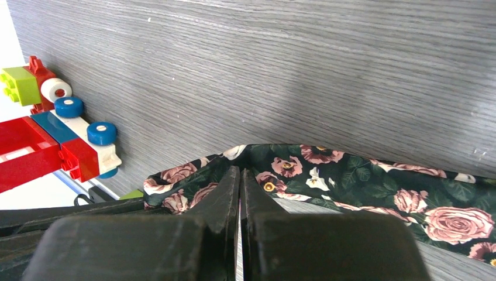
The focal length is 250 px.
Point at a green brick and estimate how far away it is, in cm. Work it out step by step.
Pixel: (21, 90)
Opposite edges: (16, 67), (23, 105)
Apparent size = sqrt((23 - 16)^2 + (105 - 67)^2) = 39 px
Real size ≈ 4.2 cm
Distance = focal length * real size / apparent size = 250 * 4.2 / 39 = 26.9 cm
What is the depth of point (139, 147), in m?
0.256
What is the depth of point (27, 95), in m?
0.274
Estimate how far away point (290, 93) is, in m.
0.144
